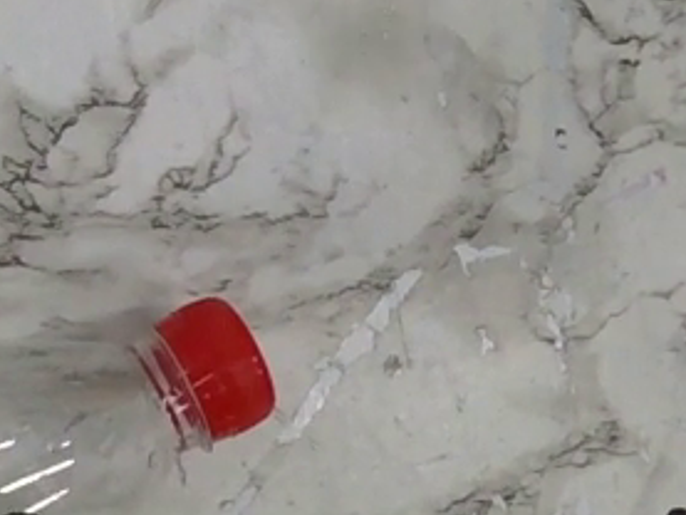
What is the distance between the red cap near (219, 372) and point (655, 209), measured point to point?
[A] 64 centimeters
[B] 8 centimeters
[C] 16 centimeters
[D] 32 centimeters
[C] 16 centimeters
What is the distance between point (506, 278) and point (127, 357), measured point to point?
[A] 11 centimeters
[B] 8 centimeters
[A] 11 centimeters
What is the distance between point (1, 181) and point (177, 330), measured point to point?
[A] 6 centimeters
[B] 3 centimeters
[A] 6 centimeters
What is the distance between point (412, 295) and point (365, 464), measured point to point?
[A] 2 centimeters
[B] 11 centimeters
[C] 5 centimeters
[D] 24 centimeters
[C] 5 centimeters
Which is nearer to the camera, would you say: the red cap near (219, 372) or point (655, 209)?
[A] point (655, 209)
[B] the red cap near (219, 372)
[B] the red cap near (219, 372)
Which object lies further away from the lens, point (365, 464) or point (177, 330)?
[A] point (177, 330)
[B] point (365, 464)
[B] point (365, 464)
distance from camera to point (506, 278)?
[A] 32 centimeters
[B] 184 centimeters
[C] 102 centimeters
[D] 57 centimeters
[A] 32 centimeters
